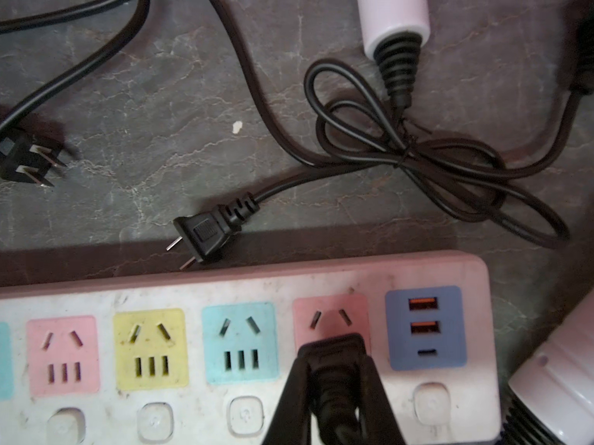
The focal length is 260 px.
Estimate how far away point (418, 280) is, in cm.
11.8
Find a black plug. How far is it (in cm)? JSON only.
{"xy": [332, 381], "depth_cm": 8.0}
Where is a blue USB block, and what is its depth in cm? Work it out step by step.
Position in the image: (423, 327)
Edges: (387, 331), (464, 325)
Size in pixels = sqrt((464 - 387)^2 + (331 - 325)^2) = 77 px
True size ≈ 3.4 cm
Depth = focal length * true size / size in pixels = 260 * 3.4 / 77 = 11.5 cm
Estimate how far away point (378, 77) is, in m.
0.149
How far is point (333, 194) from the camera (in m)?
0.149
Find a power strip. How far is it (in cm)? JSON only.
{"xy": [228, 286], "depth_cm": 12.0}
